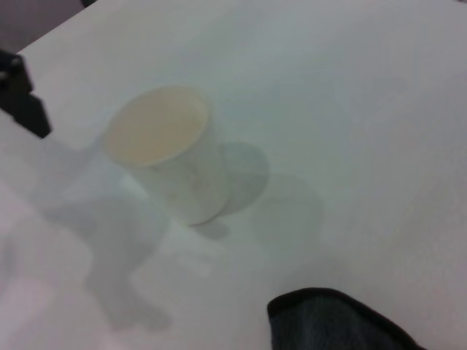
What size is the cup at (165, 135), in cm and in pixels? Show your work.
True size ≈ 9.9 cm
Edge pixels: (131, 101), (228, 197)
Apparent size = √((228 − 131)² + (197 − 101)²) = 136 px
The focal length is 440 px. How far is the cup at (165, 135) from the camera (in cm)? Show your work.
Depth = focal length × true size ÷ apparent size = 440 × 9.9 ÷ 136 = 32.0 cm
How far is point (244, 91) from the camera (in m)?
0.41
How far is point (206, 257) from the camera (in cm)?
31.1
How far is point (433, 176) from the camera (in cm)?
30.2
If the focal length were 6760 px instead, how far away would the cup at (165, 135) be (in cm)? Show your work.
Depth = focal length × true size ÷ apparent size = 6760 × 9.9 ÷ 136 = 492.1 cm
